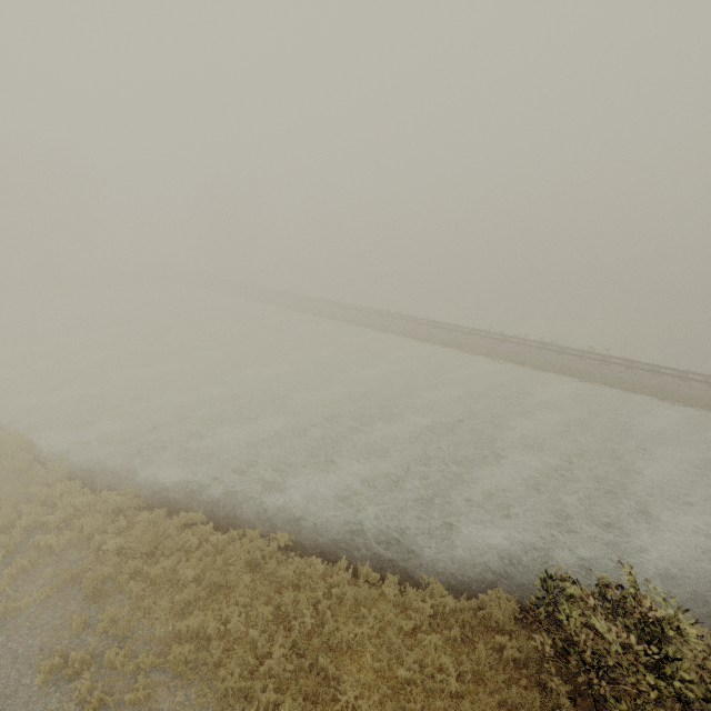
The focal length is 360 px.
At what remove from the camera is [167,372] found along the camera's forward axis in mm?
22516

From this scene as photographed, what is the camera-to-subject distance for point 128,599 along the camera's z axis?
8516 millimetres

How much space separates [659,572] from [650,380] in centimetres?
1672

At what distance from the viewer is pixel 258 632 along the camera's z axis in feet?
25.9

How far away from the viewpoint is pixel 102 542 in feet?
31.9

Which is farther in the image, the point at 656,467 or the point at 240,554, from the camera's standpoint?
the point at 656,467

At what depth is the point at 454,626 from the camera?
26.1ft

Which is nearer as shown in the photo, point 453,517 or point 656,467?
point 453,517

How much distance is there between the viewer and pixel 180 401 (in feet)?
62.0

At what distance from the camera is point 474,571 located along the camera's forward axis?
9.91 m

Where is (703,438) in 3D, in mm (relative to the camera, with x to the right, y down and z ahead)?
(17298, 4111, 17656)

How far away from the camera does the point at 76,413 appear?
56.0ft

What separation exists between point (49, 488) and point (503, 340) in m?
28.4

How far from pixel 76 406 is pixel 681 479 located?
27.6 m

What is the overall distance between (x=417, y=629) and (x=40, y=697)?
296 inches

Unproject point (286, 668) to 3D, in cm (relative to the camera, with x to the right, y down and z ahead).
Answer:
(-143, 644, 732)

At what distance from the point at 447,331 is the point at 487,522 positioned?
68.5ft

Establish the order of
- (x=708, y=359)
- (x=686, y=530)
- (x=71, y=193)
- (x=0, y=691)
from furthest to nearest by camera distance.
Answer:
(x=71, y=193) > (x=708, y=359) > (x=686, y=530) > (x=0, y=691)

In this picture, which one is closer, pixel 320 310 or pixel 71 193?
pixel 320 310

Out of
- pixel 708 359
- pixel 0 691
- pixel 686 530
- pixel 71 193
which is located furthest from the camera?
pixel 71 193
